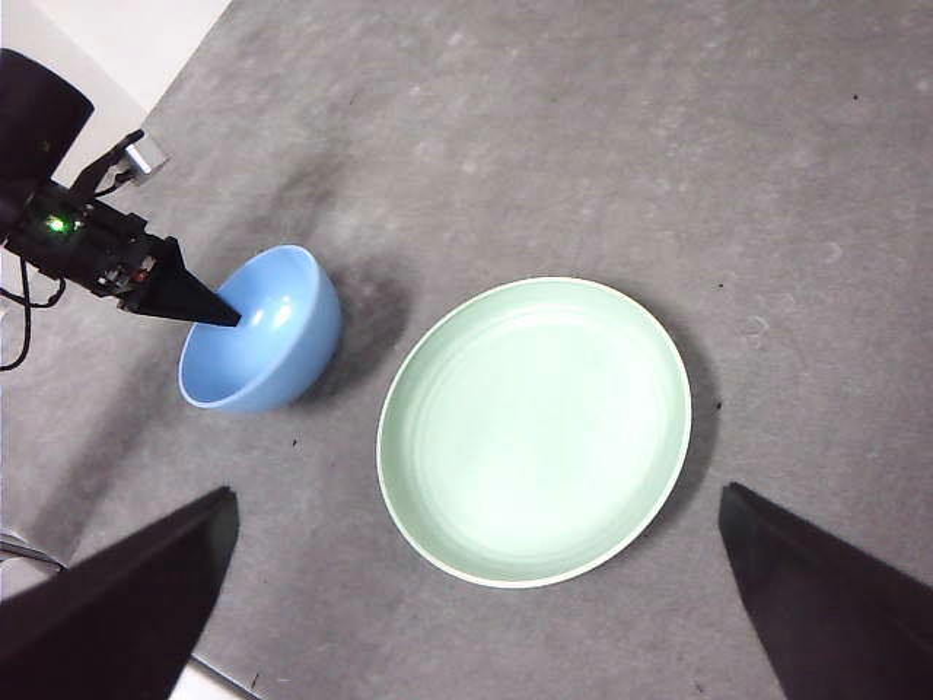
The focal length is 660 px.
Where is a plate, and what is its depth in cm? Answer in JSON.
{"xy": [535, 429], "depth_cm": 40.9}
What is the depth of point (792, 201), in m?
0.421
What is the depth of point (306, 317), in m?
0.447
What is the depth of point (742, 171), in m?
0.446
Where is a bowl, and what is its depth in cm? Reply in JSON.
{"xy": [270, 336], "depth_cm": 52.6}
